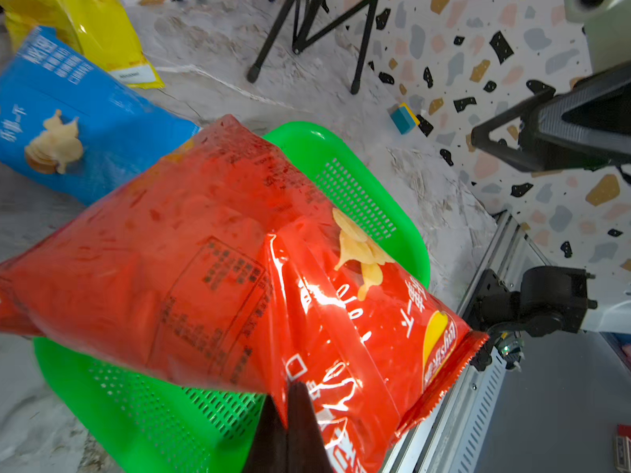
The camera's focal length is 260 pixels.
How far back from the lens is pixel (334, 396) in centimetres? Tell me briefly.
Close to 8.8 cm.
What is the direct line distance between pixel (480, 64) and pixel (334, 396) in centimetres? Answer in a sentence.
I get 73.4 cm.
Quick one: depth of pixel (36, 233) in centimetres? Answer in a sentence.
I'd say 25.1 cm.
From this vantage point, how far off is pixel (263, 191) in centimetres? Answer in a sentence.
I'd estimate 11.1 cm.
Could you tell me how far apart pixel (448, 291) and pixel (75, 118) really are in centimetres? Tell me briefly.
Around 59.0 cm.
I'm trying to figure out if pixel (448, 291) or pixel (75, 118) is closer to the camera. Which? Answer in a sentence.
Pretty sure it's pixel (75, 118).
